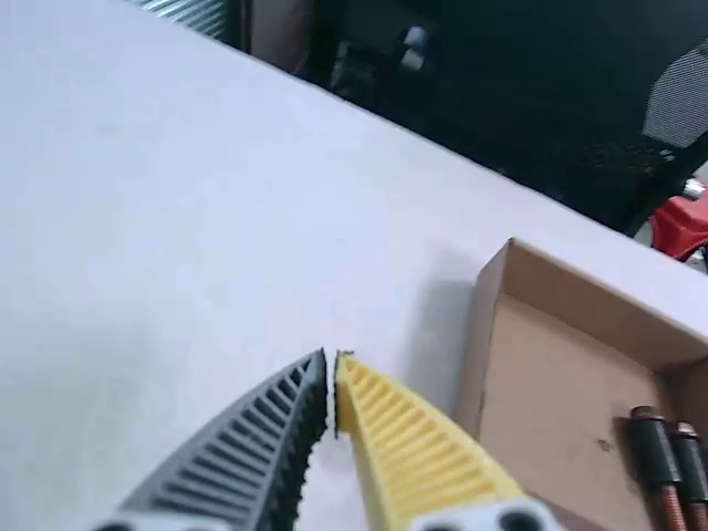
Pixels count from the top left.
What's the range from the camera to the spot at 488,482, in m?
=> 0.08 metres
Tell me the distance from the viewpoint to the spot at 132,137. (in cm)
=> 33 centimetres
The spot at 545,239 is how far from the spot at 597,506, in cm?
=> 21 centimetres
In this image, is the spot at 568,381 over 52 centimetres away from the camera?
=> No
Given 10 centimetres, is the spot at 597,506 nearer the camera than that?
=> No
